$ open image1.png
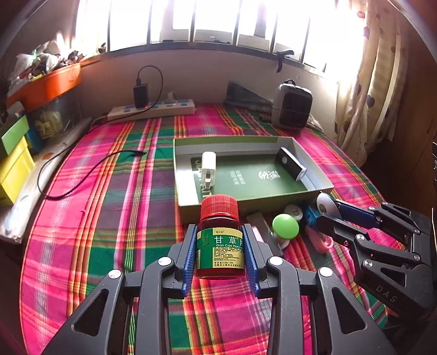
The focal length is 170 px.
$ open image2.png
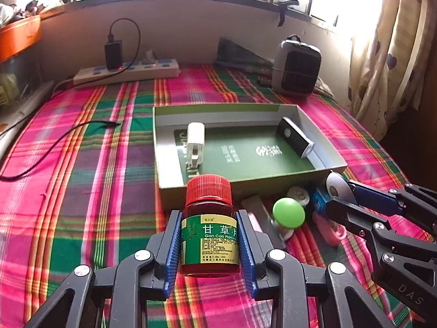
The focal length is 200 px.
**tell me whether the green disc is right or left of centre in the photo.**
Right.

